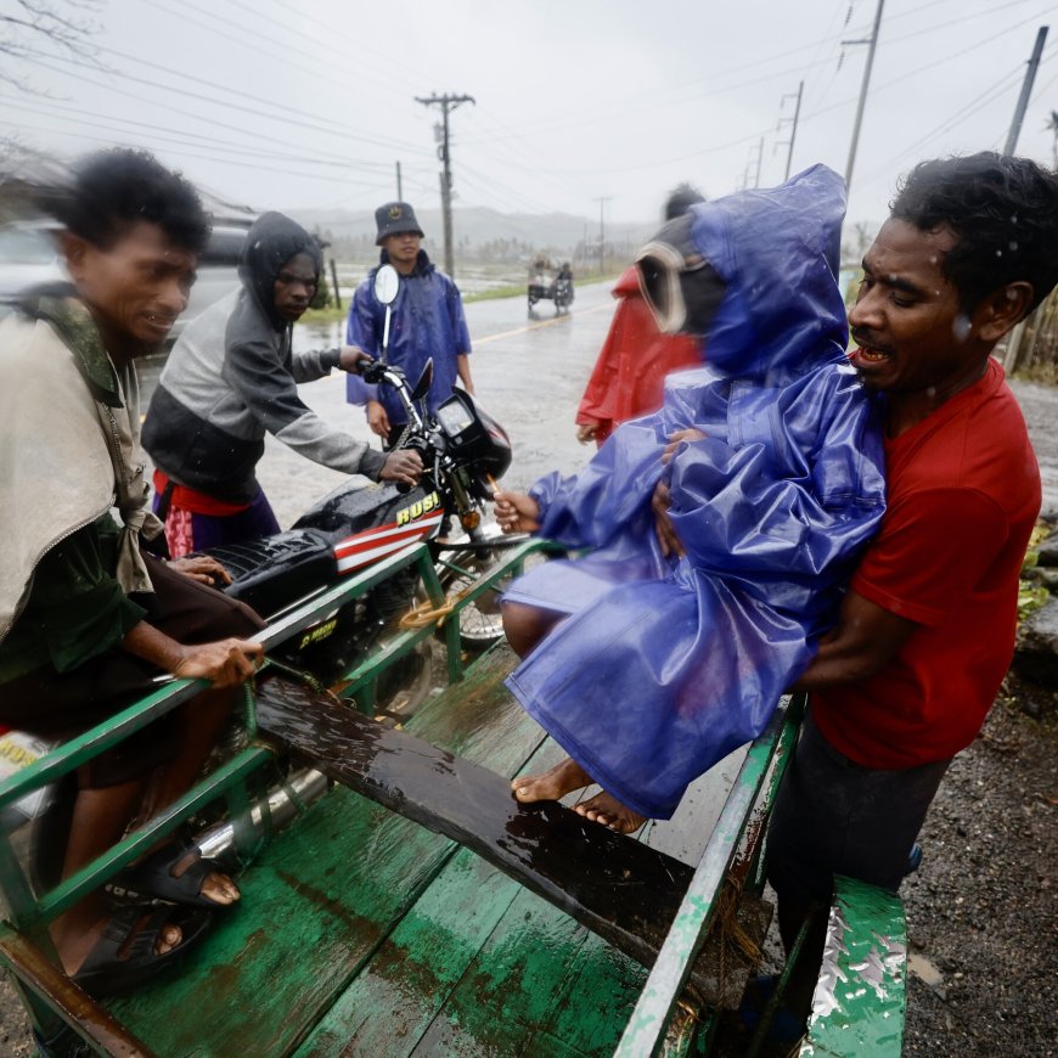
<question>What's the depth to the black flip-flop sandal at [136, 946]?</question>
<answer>Depth: 137.5cm.</answer>
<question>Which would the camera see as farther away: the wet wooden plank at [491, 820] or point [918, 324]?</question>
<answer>It's the wet wooden plank at [491, 820].</answer>
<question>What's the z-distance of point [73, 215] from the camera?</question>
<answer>Its depth is about 117.7cm.</answer>
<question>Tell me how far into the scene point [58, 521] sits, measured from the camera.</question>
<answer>114.9cm, roughly.</answer>
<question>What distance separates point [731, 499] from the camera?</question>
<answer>Roughly 120.0cm from the viewpoint.</answer>
